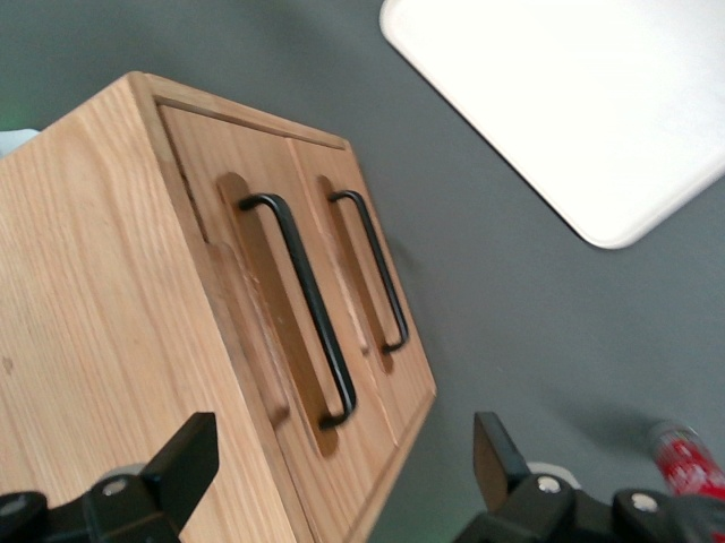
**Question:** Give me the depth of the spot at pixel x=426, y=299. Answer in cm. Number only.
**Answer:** 55.4

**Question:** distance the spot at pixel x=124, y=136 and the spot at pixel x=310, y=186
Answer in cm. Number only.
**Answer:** 17.9

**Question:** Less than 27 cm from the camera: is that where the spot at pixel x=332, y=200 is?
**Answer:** no

